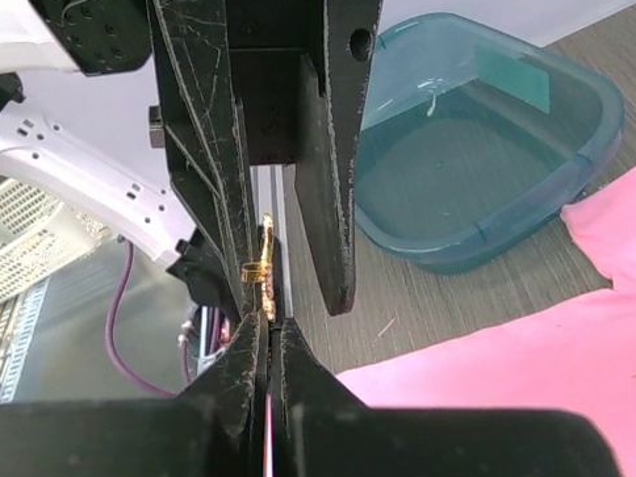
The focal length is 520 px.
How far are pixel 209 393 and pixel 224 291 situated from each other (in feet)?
1.410

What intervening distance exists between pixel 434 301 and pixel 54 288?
2.149 feet

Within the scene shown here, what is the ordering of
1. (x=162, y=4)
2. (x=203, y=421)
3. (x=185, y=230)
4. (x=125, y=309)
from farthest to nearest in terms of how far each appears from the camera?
(x=125, y=309) > (x=185, y=230) > (x=162, y=4) > (x=203, y=421)

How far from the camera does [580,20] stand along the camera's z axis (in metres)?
0.665

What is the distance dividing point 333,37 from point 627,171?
0.443 m

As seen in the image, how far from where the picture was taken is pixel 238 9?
170 millimetres

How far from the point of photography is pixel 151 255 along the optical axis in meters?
0.485

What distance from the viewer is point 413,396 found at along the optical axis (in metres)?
0.453

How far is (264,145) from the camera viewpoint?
207 mm

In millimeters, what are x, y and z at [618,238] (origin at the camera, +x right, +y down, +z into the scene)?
(258, 1, 460)

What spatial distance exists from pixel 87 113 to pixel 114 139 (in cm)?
5.5

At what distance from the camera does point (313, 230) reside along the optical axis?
0.586ft

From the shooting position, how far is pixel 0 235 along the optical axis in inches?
39.75

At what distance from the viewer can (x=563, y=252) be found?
0.478 m

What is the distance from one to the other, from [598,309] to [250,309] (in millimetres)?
376

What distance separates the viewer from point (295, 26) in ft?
0.583

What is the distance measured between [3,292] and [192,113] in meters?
0.910

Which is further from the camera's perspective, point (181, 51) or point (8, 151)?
point (8, 151)

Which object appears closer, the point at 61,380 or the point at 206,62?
the point at 206,62

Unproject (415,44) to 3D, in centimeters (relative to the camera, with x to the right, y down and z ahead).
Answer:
(12.5, -25.0, 68.6)

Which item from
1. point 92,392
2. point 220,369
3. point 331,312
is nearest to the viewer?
point 220,369

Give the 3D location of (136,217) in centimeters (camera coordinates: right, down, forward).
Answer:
(-16.8, -1.9, 46.4)
